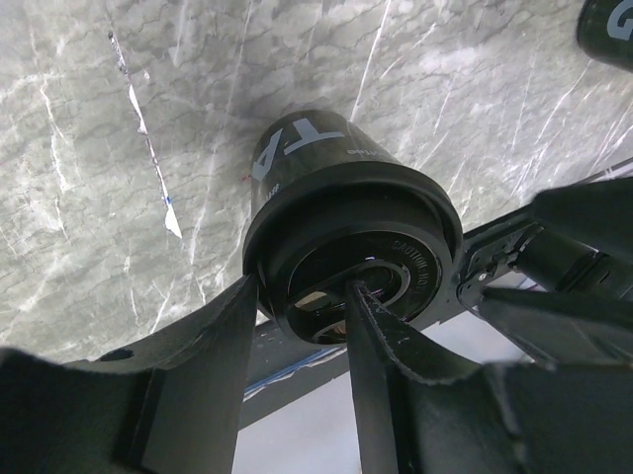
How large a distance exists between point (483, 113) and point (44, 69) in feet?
0.914

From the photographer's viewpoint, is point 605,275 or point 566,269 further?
point 566,269

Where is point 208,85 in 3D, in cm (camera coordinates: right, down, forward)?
(-5.2, -7.5, 18.7)

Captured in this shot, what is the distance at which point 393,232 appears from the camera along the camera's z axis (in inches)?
5.25

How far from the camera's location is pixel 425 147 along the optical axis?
0.286 metres

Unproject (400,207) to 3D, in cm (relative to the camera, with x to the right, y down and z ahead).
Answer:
(2.9, -1.1, 13.3)

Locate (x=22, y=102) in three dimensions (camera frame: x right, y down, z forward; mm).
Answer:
(-119, -56, 155)

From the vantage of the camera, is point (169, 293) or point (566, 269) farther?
point (566, 269)

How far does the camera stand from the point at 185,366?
0.232ft

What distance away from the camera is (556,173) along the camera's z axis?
40.7 centimetres

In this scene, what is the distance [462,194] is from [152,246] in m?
0.258

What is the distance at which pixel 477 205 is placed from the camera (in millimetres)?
364

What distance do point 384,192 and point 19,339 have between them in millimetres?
216

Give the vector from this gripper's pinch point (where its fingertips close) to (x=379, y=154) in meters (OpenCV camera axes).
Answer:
(0.031, -0.051, 0.004)

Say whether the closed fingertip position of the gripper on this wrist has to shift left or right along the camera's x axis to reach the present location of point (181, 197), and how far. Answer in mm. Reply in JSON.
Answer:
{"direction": "left", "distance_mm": 68}

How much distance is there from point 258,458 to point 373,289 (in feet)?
1.199

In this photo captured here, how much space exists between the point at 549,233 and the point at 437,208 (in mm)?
342

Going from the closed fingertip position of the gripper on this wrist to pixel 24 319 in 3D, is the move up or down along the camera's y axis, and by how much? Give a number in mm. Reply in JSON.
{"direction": "down", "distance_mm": 26}

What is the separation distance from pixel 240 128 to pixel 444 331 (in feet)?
1.252

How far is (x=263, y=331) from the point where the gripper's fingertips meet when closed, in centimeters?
17.5

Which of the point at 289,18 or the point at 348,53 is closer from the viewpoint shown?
the point at 289,18

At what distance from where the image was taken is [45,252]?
0.192 metres

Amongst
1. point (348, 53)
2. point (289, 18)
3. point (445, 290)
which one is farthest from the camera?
point (348, 53)

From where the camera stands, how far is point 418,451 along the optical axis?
5.7 centimetres

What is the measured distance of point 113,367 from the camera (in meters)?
0.062

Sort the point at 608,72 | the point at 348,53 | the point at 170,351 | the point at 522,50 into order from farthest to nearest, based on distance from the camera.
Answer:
1. the point at 608,72
2. the point at 522,50
3. the point at 348,53
4. the point at 170,351

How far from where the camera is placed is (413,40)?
230 millimetres
